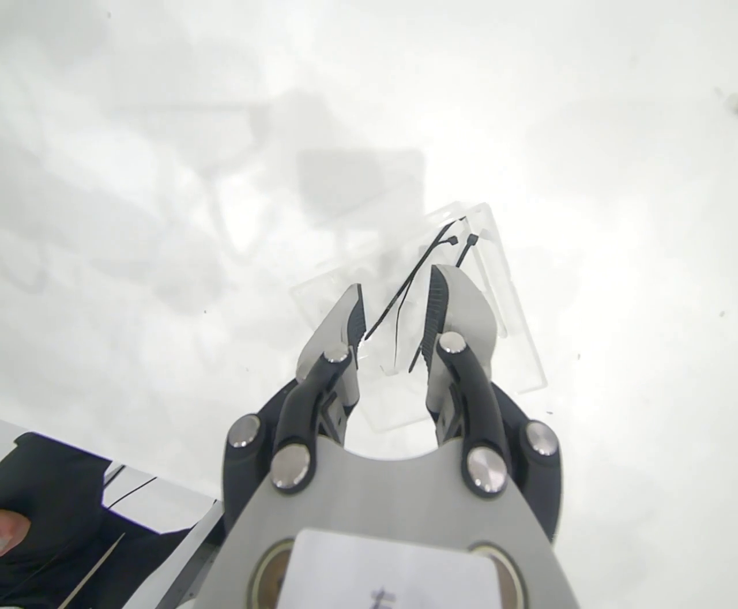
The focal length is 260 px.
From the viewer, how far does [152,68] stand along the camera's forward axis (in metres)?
0.128

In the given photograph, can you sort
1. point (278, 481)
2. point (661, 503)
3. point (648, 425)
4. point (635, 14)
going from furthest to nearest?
point (661, 503) > point (648, 425) > point (635, 14) > point (278, 481)

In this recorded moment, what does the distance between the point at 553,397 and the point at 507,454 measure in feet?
0.463

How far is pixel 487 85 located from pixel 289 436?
16.1 centimetres

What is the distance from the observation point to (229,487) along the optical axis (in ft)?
0.212

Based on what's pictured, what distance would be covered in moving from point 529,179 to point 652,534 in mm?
311

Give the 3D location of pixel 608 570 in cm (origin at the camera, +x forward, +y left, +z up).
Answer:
(22.9, -19.6, -25.8)

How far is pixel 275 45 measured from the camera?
12.2 centimetres

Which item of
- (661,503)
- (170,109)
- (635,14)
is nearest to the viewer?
(635,14)

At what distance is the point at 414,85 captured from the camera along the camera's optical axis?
123 mm

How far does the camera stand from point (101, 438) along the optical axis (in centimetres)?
22.0

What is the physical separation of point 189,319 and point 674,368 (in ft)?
1.039

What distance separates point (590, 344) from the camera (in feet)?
0.528

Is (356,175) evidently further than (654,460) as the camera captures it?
No

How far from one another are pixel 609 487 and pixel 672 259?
0.179 metres

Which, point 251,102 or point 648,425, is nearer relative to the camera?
point 251,102

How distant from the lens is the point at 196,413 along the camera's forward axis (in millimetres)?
202

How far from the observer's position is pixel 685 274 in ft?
0.470

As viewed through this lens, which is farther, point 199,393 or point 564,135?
point 199,393

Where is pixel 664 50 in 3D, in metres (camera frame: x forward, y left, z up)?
(0.112, -0.121, 0.104)

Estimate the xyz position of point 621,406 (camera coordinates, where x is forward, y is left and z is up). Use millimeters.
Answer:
(174, -155, -82)

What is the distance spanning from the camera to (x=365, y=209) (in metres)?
0.143

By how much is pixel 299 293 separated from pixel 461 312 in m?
0.107
